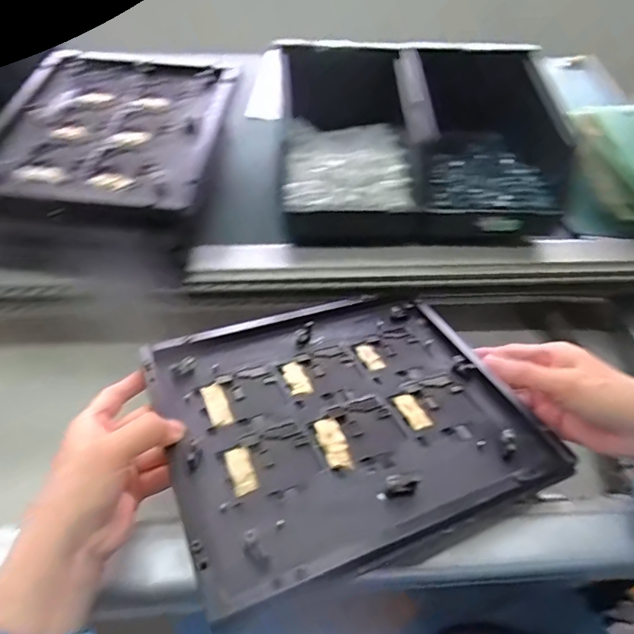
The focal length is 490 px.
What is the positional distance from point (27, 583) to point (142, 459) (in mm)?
106

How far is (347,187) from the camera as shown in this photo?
531mm

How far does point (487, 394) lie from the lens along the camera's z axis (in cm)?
40.3

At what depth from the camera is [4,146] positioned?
1.661ft

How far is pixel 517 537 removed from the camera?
0.365 m

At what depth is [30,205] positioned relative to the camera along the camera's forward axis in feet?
1.554

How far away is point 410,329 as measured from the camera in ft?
1.540

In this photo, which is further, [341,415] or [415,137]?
[415,137]

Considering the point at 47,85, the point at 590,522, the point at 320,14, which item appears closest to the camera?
the point at 590,522

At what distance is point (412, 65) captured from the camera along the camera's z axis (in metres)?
0.553

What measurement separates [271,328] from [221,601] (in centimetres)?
23.6

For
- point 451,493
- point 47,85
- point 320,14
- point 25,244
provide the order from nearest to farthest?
1. point 451,493
2. point 25,244
3. point 47,85
4. point 320,14

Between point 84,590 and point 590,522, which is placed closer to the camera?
point 84,590

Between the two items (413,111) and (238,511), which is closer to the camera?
(238,511)

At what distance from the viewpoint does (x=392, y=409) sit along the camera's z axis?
15.36 inches

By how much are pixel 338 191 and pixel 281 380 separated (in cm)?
22.9

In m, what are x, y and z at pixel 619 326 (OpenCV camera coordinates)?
(0.377, 0.012, 0.609)

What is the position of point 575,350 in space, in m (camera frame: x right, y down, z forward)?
(0.197, 0.025, 0.372)

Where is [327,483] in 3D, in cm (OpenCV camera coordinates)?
(0.7, 11.4, 33.3)

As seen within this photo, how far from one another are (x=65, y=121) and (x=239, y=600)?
1.696 ft

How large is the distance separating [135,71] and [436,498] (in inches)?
22.99

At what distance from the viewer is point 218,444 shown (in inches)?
13.94

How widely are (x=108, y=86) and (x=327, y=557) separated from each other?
573 mm
